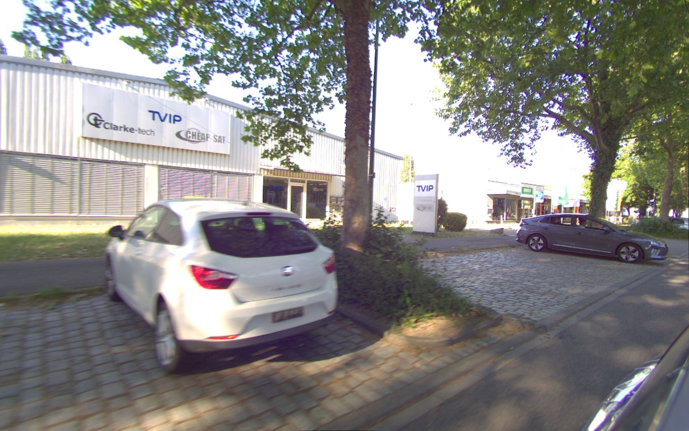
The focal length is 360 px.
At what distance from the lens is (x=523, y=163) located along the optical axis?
19702 mm

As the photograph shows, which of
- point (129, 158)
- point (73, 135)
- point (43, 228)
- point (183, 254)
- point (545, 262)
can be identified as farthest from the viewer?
point (129, 158)

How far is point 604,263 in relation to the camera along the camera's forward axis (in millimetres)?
10373

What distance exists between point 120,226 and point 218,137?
1422 centimetres

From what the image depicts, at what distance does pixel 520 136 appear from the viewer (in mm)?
18511

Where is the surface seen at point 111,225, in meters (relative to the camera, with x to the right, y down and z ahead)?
(-2.76, 0.16, 4.30)

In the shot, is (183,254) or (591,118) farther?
(591,118)

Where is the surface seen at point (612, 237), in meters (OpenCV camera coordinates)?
(8.89, 0.81, 11.61)

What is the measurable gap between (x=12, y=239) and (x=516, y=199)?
42.8m

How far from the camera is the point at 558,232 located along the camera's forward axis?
12.7 metres

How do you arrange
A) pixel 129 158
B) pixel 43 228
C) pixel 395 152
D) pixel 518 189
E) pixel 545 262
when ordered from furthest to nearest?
pixel 518 189
pixel 395 152
pixel 129 158
pixel 43 228
pixel 545 262

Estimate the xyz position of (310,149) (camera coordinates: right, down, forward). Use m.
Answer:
(-0.88, -1.74, 10.49)

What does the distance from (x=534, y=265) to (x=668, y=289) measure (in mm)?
2649

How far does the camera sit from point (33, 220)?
13351mm

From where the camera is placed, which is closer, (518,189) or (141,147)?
(141,147)

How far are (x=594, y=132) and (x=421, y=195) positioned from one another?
7.73m

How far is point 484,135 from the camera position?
60.2ft

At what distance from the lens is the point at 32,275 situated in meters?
5.59

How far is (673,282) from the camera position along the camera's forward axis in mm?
7796

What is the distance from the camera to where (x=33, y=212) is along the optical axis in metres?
13.3

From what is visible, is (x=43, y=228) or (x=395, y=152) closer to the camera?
(x=43, y=228)

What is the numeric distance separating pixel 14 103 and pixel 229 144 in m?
8.08

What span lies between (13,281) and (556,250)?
14983mm
